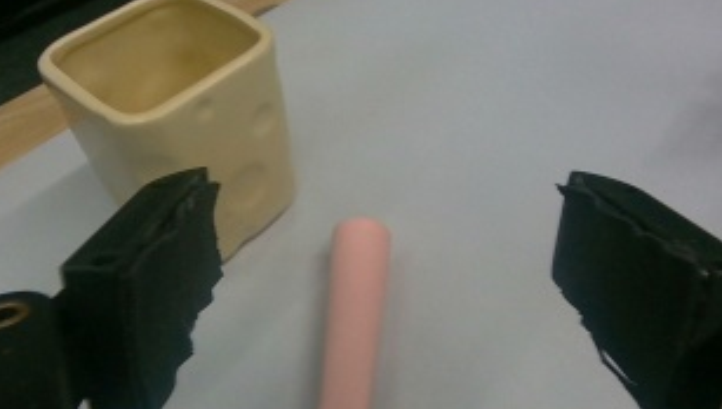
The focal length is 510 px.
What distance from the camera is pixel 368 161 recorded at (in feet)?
1.053

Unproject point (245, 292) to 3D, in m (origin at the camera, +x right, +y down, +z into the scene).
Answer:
(-0.060, 0.046, 0.265)

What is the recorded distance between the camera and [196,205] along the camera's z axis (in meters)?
0.085

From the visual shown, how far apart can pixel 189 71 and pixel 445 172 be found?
0.160m

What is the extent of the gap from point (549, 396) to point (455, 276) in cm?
7.0

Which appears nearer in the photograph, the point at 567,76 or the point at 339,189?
the point at 339,189

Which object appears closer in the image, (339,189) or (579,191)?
(579,191)

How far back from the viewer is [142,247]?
69 millimetres

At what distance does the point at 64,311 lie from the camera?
66 mm

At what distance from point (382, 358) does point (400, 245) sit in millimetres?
64

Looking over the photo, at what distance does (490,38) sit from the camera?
0.397 meters

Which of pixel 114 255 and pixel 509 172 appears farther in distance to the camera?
pixel 509 172

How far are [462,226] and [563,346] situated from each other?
0.080 metres

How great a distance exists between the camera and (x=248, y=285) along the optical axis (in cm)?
26.7

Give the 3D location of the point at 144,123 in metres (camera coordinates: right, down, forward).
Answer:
(-0.081, -0.030, 0.186)

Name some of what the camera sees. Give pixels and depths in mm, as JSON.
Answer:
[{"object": "handle", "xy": [358, 316], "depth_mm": 230}]

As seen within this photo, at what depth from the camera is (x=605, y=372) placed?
0.786 ft

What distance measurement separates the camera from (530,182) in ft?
1.013
